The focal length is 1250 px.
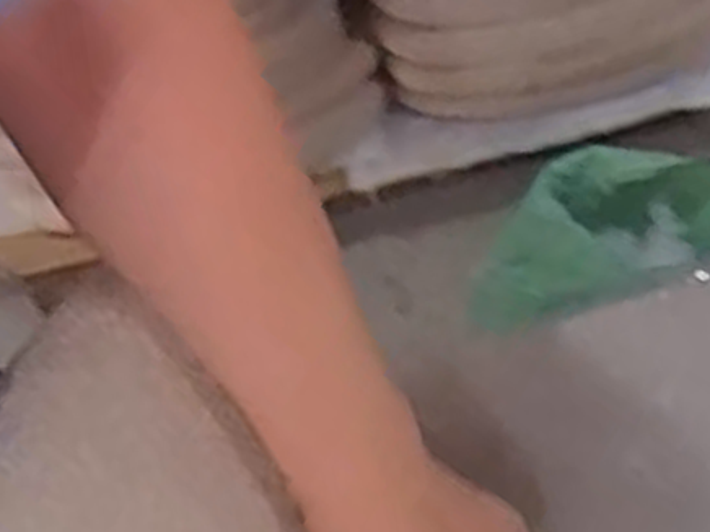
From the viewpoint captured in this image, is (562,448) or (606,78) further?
(606,78)

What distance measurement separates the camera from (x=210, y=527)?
0.49 m

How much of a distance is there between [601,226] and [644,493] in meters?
0.34

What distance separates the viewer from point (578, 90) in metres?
1.52

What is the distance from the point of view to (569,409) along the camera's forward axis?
0.64 metres

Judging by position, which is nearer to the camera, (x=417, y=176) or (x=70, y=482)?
(x=70, y=482)

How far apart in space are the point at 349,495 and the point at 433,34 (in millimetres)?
1014

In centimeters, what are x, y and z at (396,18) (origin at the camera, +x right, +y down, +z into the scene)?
(4.9, -28.8, 145.0)

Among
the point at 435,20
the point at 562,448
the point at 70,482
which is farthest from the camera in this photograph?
the point at 435,20

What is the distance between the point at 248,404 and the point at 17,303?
0.317 ft

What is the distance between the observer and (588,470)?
0.63m

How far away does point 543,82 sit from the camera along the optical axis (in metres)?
1.50

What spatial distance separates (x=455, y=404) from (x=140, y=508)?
0.22 m

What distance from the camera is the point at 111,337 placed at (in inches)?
18.76

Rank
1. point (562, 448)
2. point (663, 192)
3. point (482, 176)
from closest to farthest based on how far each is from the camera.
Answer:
point (562, 448) → point (663, 192) → point (482, 176)

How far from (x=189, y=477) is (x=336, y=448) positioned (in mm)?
58

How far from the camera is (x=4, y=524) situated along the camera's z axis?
1.438ft

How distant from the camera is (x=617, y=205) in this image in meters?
0.91

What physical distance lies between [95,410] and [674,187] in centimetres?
54.4

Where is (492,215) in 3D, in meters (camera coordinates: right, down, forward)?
(0.178, -0.065, 1.606)

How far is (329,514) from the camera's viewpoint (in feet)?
1.68

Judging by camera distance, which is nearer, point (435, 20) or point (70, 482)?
point (70, 482)

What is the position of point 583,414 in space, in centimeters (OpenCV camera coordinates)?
(11.9, 7.7, 64.1)
